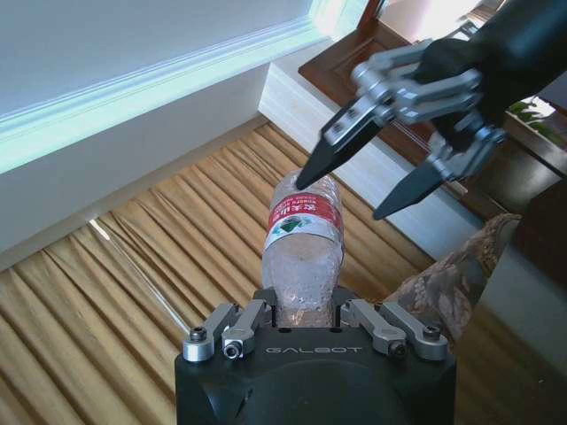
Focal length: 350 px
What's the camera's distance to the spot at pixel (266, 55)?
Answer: 2.36m
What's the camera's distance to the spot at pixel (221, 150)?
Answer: 2.94m
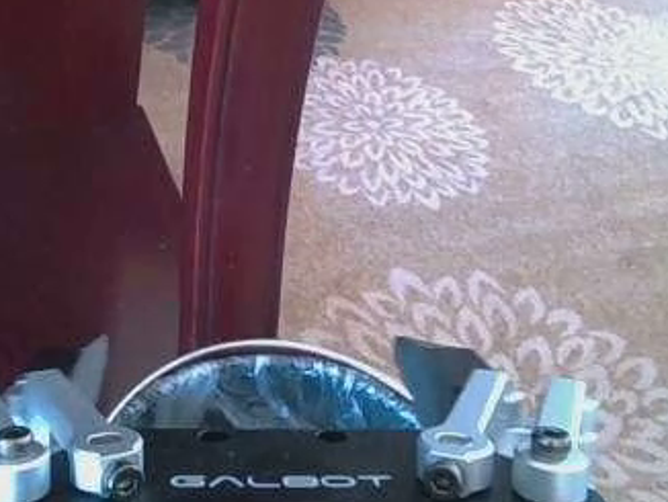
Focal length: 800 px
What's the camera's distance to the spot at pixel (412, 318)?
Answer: 0.89m
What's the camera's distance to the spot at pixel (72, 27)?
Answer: 0.78m
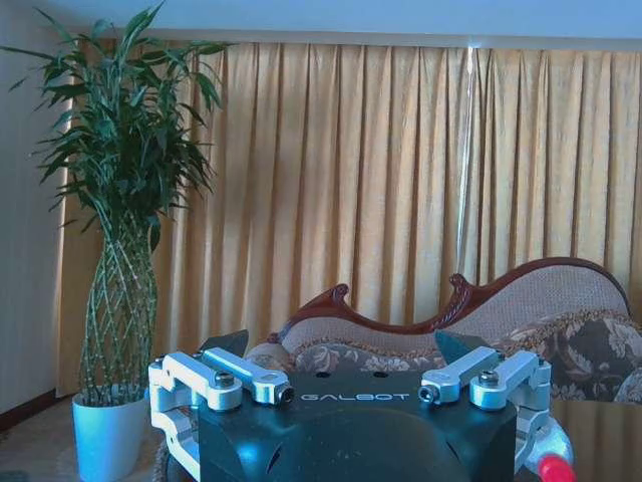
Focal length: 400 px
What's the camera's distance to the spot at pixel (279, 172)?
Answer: 2.50m
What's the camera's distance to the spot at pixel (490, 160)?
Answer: 2.44m
